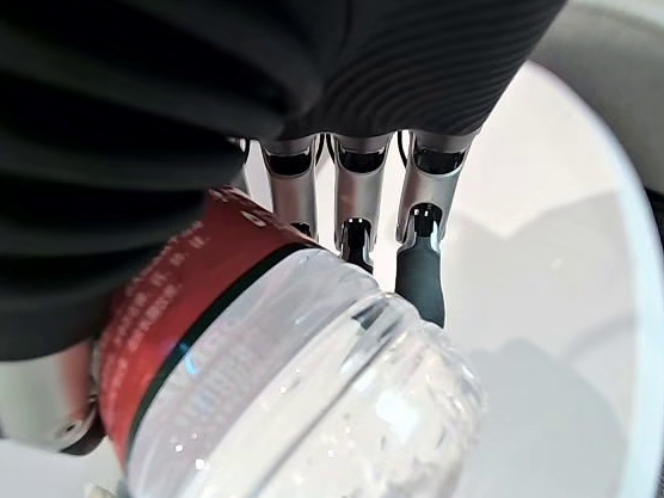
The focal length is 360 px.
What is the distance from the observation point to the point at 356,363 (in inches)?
2.94

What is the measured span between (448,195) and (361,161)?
0.108 ft

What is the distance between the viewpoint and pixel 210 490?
6.6 cm

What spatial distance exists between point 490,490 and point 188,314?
207 mm

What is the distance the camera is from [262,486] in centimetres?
6.7

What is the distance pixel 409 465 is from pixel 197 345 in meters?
0.052

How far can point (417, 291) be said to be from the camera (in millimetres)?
120

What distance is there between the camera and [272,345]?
0.072 metres

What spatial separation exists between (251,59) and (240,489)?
0.072 m

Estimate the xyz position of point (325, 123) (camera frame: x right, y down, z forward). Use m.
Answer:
(-0.001, -0.027, 0.079)

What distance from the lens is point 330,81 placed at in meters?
0.063

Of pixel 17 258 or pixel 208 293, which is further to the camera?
pixel 208 293

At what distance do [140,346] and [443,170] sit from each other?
9.8 cm

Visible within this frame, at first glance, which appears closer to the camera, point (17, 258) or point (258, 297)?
point (17, 258)

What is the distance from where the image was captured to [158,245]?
6.9 centimetres

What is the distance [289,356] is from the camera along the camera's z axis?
71 mm

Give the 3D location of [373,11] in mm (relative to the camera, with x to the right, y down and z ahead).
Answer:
(6, -32, 50)

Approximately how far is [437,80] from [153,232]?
2.27 inches

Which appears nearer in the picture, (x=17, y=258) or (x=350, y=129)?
(x=17, y=258)

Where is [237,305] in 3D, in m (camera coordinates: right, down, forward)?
(-0.019, 0.011, 0.073)

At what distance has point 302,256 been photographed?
8.3 cm
